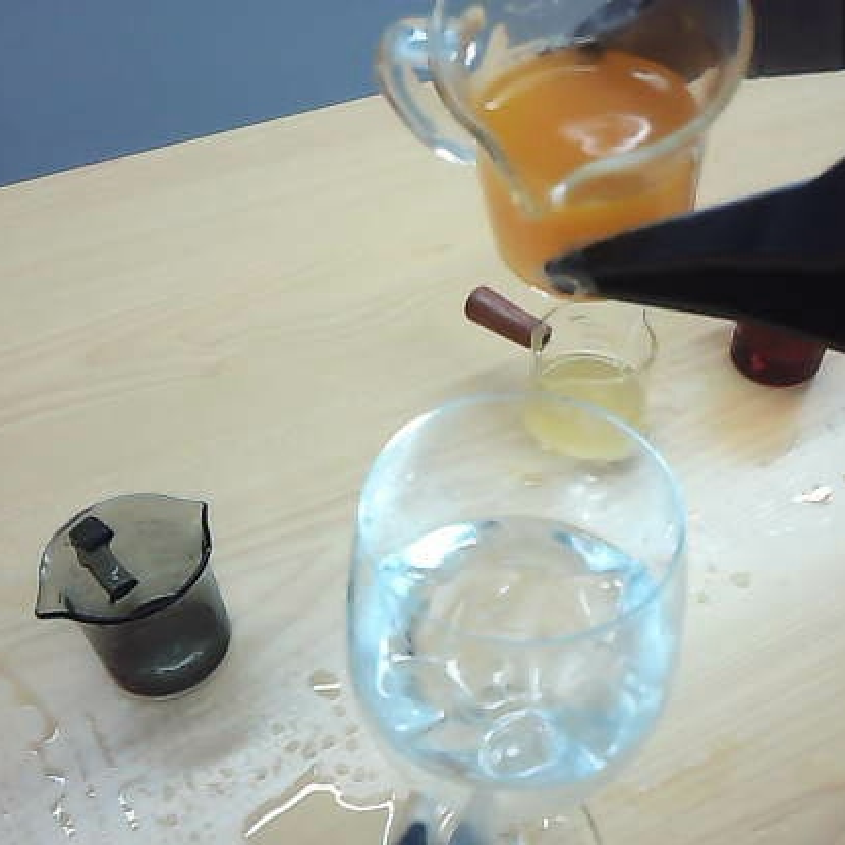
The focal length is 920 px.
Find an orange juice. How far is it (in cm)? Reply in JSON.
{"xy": [565, 110], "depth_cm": 18.0}
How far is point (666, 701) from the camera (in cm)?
37.1
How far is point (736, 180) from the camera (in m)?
0.639
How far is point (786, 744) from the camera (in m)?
0.366
